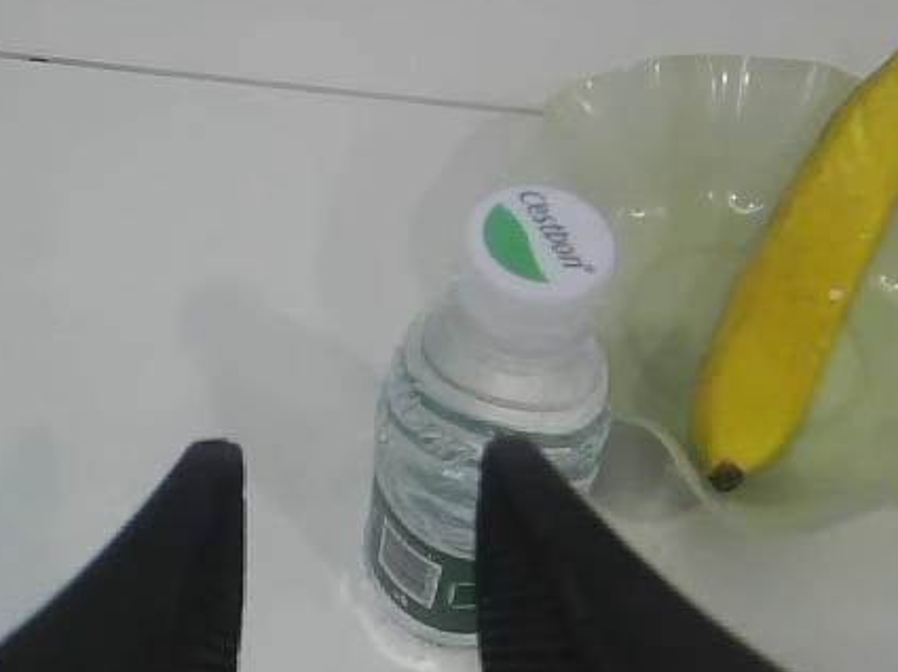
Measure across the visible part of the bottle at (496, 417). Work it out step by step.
Physical span ≈ 5.5 cm
Opposite edges: (387, 380), (601, 452)
Apparent span = sqrt((601 - 387)^2 + (452 - 380)^2) = 226 px
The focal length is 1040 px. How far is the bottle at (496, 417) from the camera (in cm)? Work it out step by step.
Depth = focal length * physical span / apparent span = 1040 * 5.5 / 226 = 25.3 cm
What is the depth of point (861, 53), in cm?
53.9
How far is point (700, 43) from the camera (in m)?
0.541
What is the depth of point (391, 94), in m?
0.509
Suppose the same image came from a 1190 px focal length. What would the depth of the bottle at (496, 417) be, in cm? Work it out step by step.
Depth = focal length * physical span / apparent span = 1190 * 5.5 / 226 = 29.0 cm
